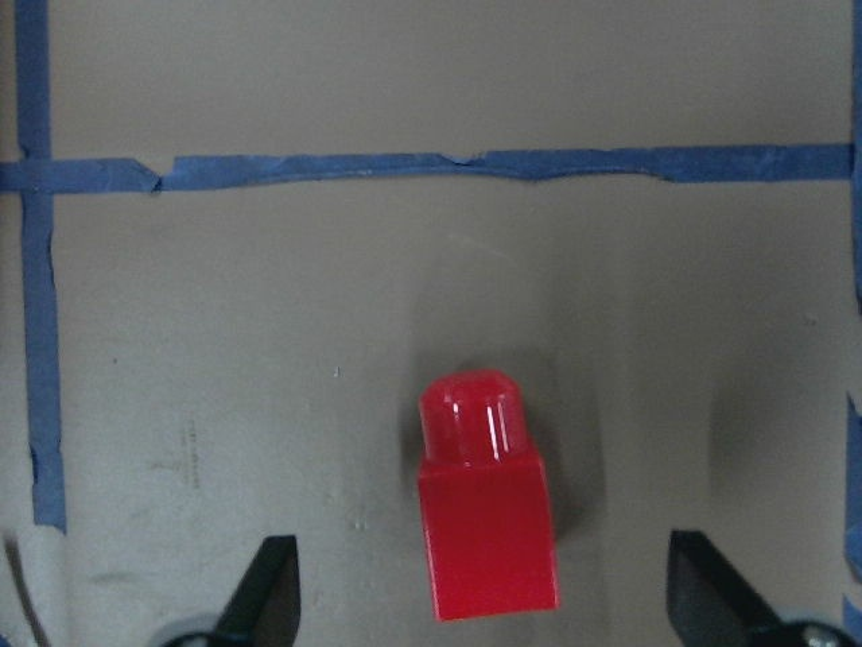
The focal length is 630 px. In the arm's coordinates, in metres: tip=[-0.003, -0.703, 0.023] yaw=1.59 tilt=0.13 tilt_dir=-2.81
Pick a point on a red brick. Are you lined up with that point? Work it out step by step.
Red brick: pixel (484, 519)
Going straight down, the gripper lands at: (479, 549)
Gap right in the picture ≈ 0.000 m
Gap up in the picture ≈ 0.010 m
Picture right, in the arm's axes = (cos(yaw), sin(yaw)) = (cos(1.59), sin(1.59)) = (-0.019, 1.000)
Picture up, in the arm's axes = (-sin(yaw), cos(yaw)) = (-1.000, -0.019)
Move = gap right · picture right + gap up · picture up = 0.000 · (-0.019, 1.000) + 0.010 · (-1.000, -0.019) = (-0.010, 0.000) m
Target = tip + move = (-0.003, -0.703) + (-0.010, 0.000) = (-0.013, -0.703) m
Distance to move = √((-0.010)² + 0.000²) = 0.010 m
Lined up (within 0.02 m)? 0.010 < 0.02, so yes
